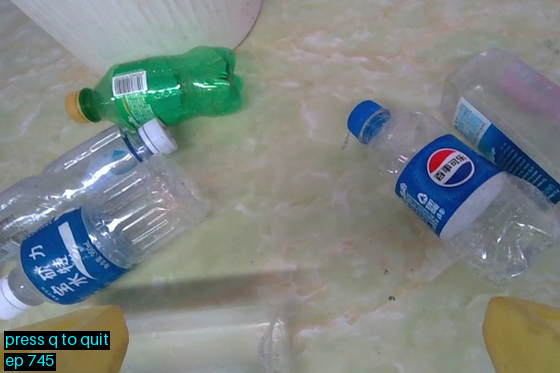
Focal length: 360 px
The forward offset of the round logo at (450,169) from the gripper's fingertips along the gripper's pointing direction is 13 cm.
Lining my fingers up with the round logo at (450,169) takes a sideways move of 9 cm right.
